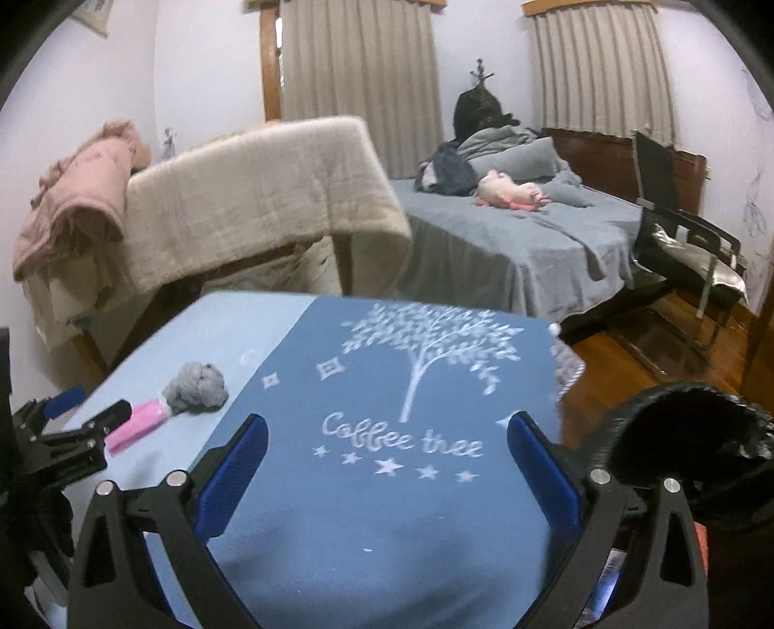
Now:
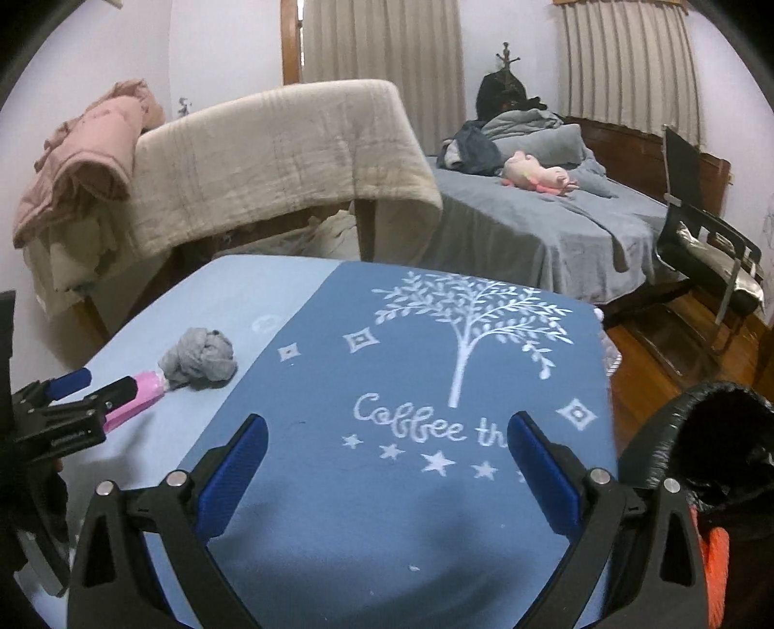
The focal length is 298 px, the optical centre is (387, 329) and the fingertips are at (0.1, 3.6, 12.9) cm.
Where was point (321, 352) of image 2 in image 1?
[297, 380]
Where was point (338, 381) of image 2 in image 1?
[311, 403]
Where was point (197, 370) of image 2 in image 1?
[194, 398]
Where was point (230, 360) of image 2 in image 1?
[222, 389]
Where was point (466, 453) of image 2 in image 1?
[412, 459]
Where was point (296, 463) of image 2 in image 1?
[277, 470]
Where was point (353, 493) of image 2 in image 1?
[321, 492]
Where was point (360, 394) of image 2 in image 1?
[328, 413]
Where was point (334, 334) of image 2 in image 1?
[308, 364]
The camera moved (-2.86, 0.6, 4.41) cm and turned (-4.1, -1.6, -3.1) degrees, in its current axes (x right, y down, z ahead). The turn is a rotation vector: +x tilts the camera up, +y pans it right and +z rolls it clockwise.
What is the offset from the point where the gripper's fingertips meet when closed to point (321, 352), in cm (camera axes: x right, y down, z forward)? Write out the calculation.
Same point in image 1: (297, 380)
Lens distortion: too large to triangulate
Depth by eye: about 25.0 cm
Right of the camera = (x - centre x) * depth / focal length = (321 - 387) * 25.0 / 298 = -5.5 cm
Down from the camera = (y - centre y) * depth / focal length = (352 - 329) * 25.0 / 298 = 1.9 cm
From the fingertips = (right, down, depth) - fingertips = (-5.5, 1.9, 25.0) - (0.1, 3.6, 12.9) = (-5.6, -1.7, 12.1) cm
If I closed now, would that point be between the fingertips? no
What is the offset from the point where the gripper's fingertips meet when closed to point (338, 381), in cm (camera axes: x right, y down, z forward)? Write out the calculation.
Same point in image 1: (311, 403)
Lens distortion: too large to triangulate
Depth by eye: about 22.3 cm
Right of the camera = (x - centre x) * depth / focal length = (338 - 387) * 22.3 / 298 = -3.7 cm
Down from the camera = (y - centre y) * depth / focal length = (381 - 329) * 22.3 / 298 = 3.9 cm
From the fingertips = (right, down, depth) - fingertips = (-3.7, 3.9, 22.3) - (0.1, 3.6, 12.9) = (-3.8, 0.3, 9.4) cm
If I closed now, would that point be between the fingertips? no
